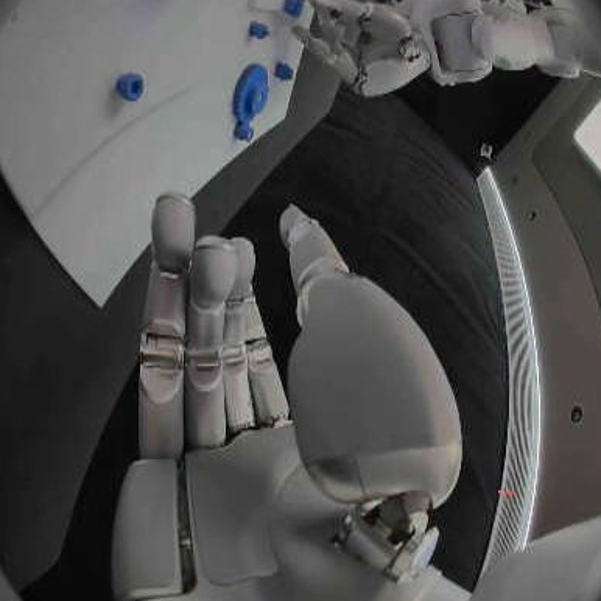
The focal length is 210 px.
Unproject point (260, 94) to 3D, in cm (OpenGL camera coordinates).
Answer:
(-4.4, 19.4, -19.9)

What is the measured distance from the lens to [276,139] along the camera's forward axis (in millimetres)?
387

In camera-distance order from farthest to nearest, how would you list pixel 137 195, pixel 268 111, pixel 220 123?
pixel 268 111 > pixel 220 123 > pixel 137 195

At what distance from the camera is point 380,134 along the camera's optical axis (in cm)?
145.0

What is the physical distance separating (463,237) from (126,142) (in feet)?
6.318

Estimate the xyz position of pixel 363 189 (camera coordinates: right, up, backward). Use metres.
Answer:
(0.351, 0.492, -1.076)

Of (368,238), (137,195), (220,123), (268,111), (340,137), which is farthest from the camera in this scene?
(340,137)

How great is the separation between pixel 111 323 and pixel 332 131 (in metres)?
1.442

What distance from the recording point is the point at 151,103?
0.101 m

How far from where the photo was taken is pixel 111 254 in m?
0.135

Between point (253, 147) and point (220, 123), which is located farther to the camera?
point (253, 147)

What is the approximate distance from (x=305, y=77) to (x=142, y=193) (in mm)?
371

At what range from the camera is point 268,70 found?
21.0cm

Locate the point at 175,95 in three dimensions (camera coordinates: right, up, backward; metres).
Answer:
(-0.097, 0.130, -0.117)

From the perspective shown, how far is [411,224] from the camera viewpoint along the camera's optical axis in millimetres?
1126

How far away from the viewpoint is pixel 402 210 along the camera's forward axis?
1.140 metres

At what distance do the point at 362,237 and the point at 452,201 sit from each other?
1309 millimetres

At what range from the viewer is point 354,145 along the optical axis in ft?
4.028

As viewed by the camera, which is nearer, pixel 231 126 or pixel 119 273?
pixel 119 273

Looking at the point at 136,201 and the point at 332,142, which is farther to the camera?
the point at 332,142

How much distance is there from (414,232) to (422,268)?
19.9 centimetres

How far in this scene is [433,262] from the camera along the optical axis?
1087mm

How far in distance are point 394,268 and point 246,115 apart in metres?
0.899
